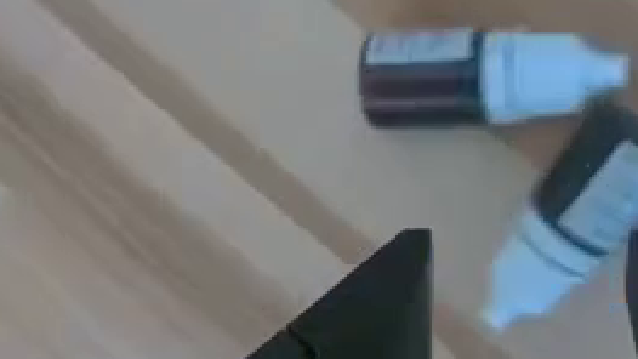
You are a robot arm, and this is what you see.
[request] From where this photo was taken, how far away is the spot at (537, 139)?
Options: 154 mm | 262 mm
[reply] 154 mm
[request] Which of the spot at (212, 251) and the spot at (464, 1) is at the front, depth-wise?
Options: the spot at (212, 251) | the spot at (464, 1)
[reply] the spot at (464, 1)
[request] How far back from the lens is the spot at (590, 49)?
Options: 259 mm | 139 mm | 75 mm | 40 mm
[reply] 139 mm
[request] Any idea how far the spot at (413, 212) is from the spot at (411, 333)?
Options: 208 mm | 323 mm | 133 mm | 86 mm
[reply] 86 mm
